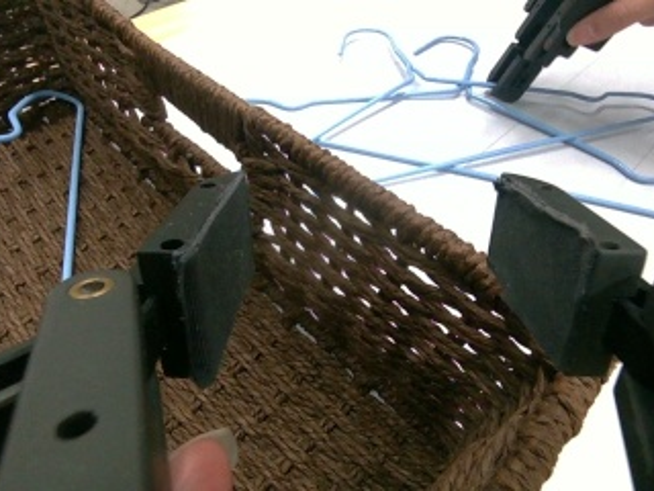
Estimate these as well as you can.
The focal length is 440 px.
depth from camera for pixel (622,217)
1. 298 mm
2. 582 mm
1. 298 mm
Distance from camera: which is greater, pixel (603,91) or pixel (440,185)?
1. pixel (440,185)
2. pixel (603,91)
2. pixel (603,91)
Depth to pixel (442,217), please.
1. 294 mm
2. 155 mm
1. 294 mm
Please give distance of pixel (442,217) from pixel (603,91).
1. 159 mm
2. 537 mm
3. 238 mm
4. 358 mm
3. 238 mm
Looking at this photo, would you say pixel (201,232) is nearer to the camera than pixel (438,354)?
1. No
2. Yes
2. Yes
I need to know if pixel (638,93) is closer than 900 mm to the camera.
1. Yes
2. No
1. Yes
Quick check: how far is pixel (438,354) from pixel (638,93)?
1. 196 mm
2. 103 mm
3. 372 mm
3. 372 mm
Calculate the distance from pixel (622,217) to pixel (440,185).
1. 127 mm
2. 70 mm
1. 127 mm
